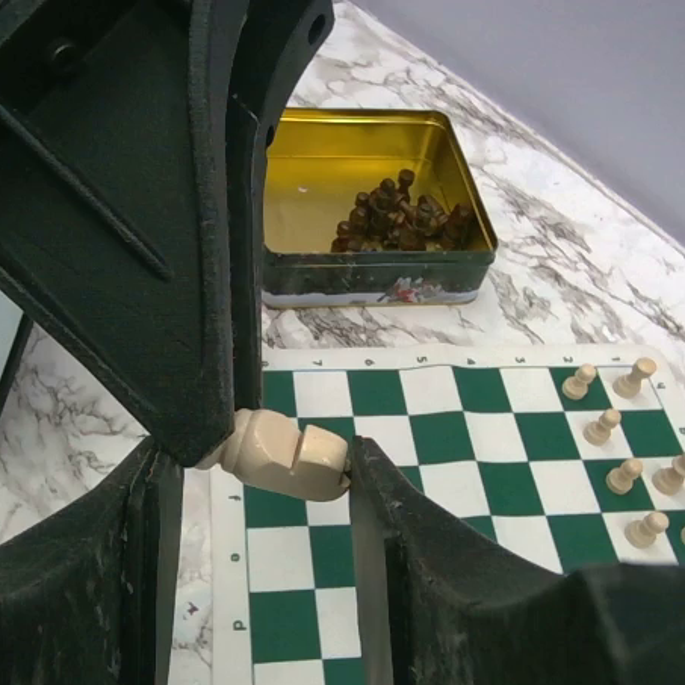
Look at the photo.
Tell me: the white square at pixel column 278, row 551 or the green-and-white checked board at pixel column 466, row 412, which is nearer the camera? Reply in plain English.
Of the two, the white square at pixel column 278, row 551 and the green-and-white checked board at pixel column 466, row 412, the one nearest the camera is the white square.

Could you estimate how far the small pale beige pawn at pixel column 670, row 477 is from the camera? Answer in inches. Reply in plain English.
The camera is separated from the small pale beige pawn at pixel column 670, row 477 by 16.3 in.

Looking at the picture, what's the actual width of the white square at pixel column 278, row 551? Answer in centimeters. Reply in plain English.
The estimated width of the white square at pixel column 278, row 551 is 3.5 cm.

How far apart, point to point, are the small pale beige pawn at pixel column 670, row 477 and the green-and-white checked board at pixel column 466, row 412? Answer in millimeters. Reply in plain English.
Between the small pale beige pawn at pixel column 670, row 477 and the green-and-white checked board at pixel column 466, row 412, the distance is 132 mm.

